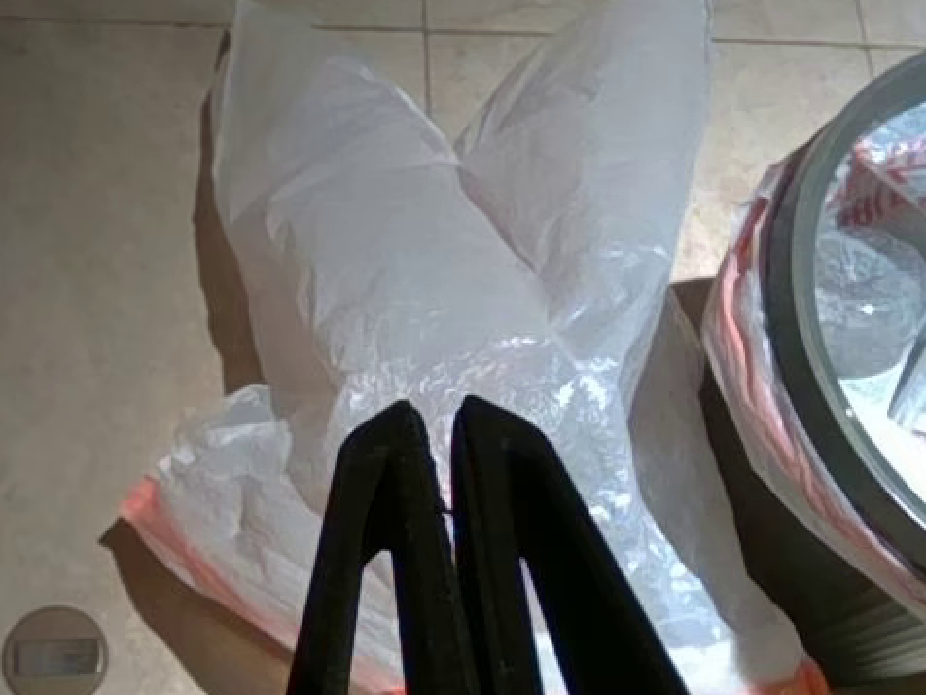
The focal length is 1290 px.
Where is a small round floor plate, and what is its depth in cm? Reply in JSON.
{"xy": [55, 657], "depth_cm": 76.4}
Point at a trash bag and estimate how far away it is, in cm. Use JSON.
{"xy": [452, 267], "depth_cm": 61.9}
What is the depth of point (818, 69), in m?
0.980
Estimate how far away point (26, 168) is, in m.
0.883
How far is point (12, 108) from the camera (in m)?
0.900
